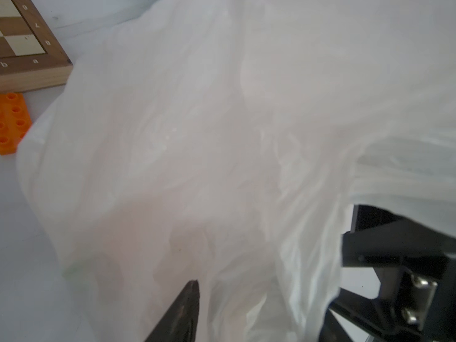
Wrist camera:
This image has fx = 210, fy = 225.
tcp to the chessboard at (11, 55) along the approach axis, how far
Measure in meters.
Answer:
0.198 meters
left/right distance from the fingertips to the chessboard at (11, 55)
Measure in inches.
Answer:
left: 10.0 inches
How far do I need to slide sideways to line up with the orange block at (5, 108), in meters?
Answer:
left: 0.258 meters
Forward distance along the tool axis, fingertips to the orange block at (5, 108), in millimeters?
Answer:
170 millimeters
